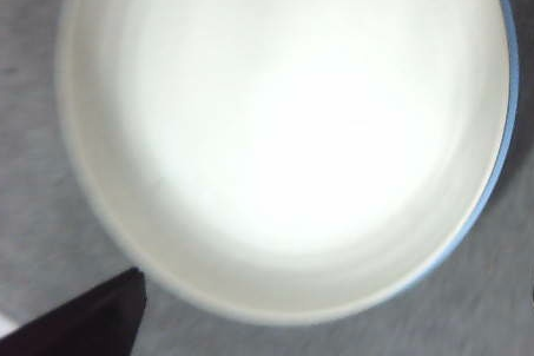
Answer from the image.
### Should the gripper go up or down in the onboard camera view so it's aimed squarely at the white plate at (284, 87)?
up

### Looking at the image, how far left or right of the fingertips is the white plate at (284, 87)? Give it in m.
0.027 metres to the left

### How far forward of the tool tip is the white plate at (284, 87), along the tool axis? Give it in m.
0.141 metres

